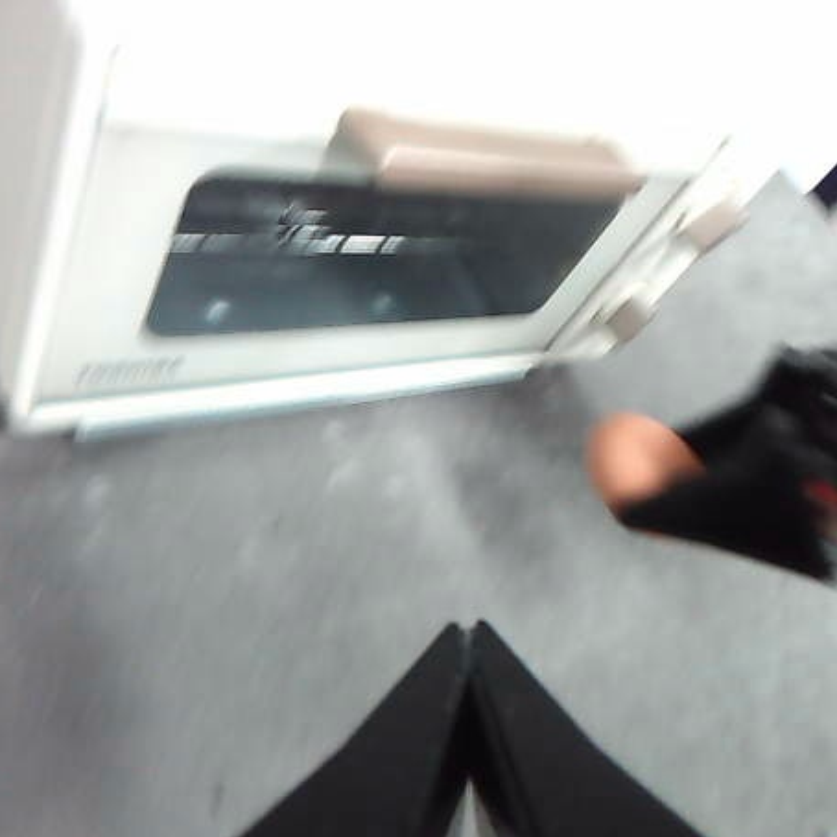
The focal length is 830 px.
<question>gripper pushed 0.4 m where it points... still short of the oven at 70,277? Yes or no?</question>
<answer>No</answer>
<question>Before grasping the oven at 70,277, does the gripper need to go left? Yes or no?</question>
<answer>Yes</answer>
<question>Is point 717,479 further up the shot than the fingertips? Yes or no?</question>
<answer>Yes</answer>
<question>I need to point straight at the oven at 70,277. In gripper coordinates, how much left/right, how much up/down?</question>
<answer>Left: 0.132 m; up: 0.025 m</answer>
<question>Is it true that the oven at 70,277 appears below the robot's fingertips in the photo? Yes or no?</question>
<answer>No</answer>
